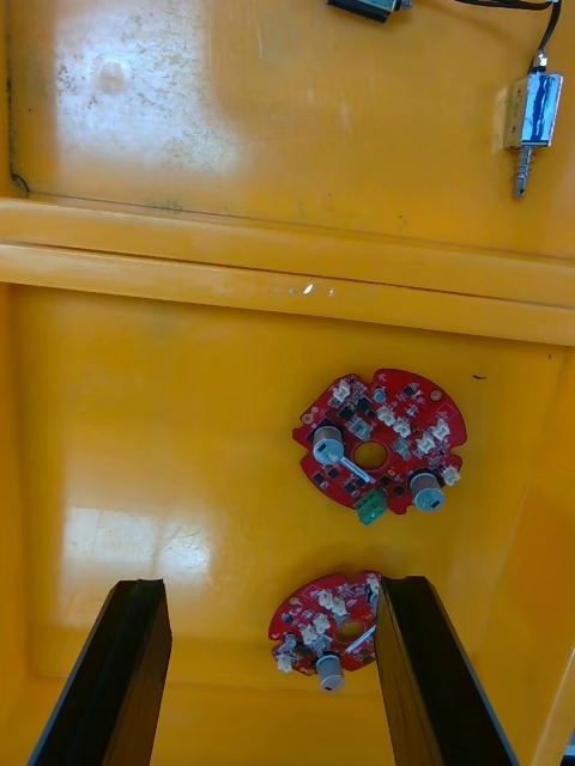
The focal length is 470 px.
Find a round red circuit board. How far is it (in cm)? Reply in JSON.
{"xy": [422, 408], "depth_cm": 25.2}
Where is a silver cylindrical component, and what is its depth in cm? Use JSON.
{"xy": [330, 672], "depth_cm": 29.6}
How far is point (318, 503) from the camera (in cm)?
28.2
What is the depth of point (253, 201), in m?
0.234
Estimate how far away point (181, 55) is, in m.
0.215
